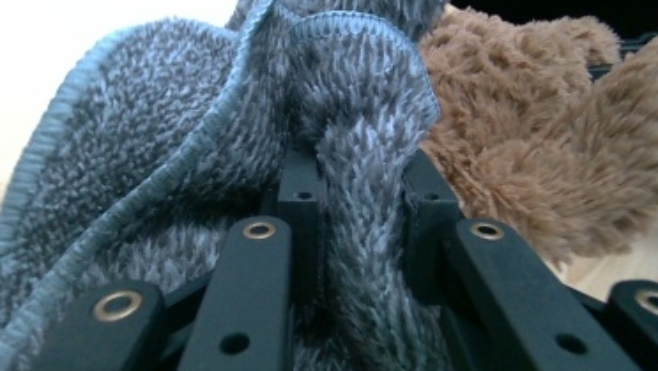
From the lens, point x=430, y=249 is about 8 cm away.
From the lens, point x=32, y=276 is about 9 cm away.
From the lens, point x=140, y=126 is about 9 cm away.
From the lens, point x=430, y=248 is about 8 cm away.
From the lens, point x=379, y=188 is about 9 cm away.
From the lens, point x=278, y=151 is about 11 cm away.
